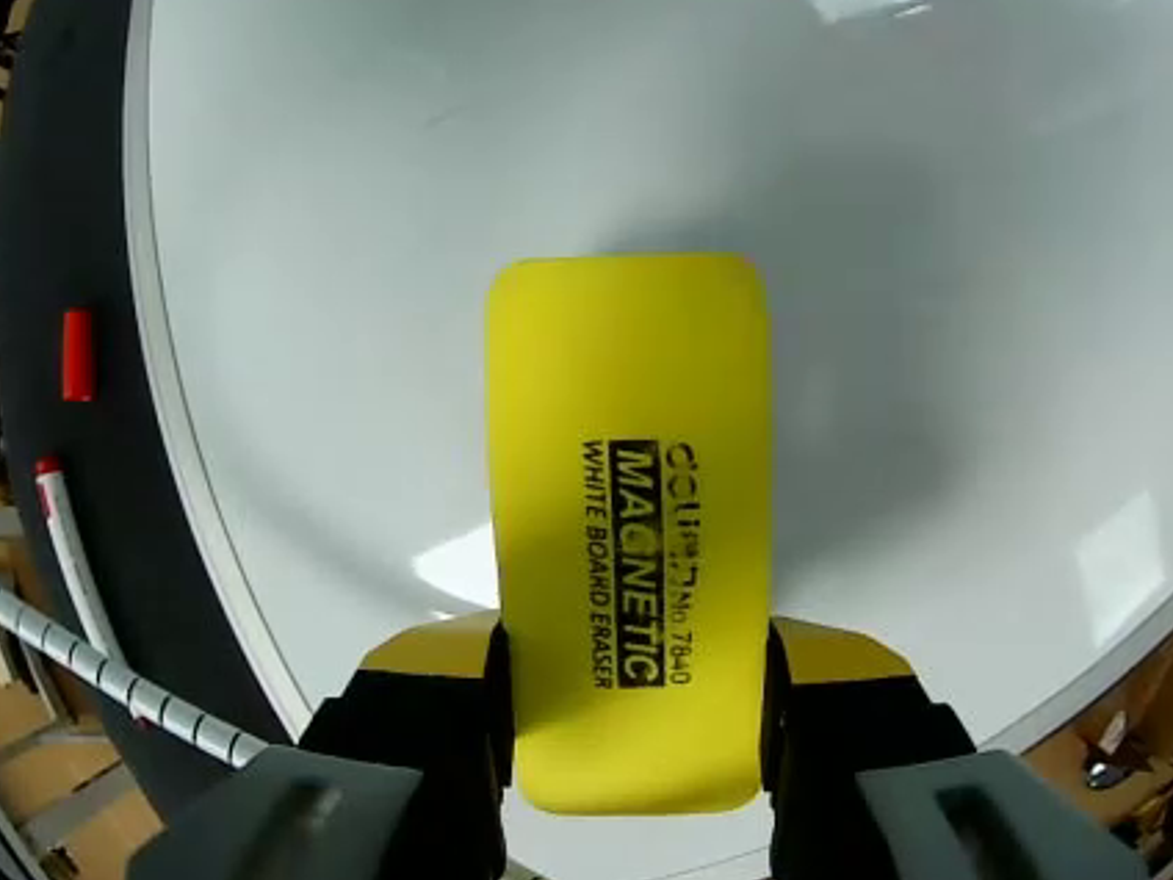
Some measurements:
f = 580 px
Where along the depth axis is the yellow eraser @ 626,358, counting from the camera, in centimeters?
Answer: 9.0 cm
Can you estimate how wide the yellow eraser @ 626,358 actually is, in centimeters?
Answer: 4.3 cm
